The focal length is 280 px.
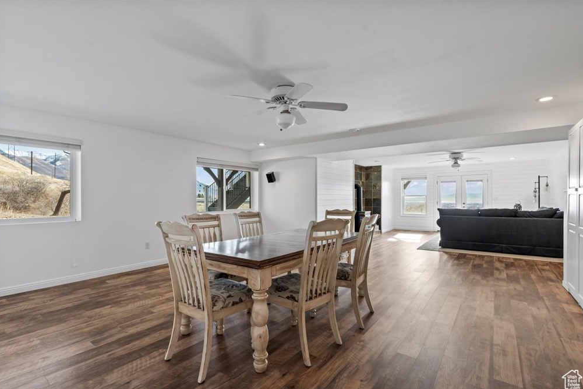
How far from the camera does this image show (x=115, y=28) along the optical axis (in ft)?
6.50

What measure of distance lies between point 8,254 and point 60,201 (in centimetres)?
86

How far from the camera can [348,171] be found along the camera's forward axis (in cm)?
780

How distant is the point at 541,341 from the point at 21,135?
5.95m

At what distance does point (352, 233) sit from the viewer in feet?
11.3

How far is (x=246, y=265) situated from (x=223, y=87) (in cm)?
197

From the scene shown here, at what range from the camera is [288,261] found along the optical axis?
2134 millimetres

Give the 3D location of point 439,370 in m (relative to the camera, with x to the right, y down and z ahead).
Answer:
(1.01, 1.20, 1.94)

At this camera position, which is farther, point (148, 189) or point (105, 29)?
point (148, 189)

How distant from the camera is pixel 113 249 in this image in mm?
4444

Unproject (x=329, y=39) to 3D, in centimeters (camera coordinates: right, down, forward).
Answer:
(29, -116, 213)

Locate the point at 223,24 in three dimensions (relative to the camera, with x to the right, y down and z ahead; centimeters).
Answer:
(-46, -116, 195)

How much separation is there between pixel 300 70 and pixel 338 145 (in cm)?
311

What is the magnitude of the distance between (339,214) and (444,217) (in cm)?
374

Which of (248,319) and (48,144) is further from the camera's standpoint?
(48,144)

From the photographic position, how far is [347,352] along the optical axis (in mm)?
2167

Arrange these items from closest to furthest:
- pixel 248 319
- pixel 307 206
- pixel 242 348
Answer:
pixel 242 348 < pixel 248 319 < pixel 307 206

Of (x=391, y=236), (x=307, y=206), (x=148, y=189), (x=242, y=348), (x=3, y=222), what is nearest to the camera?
(x=242, y=348)

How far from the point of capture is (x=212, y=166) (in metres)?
6.08

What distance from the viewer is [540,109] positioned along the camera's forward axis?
3.75 metres

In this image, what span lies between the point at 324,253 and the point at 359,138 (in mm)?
3621

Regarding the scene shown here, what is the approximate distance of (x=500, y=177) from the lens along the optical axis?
8.99m

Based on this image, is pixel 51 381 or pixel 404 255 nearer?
pixel 51 381
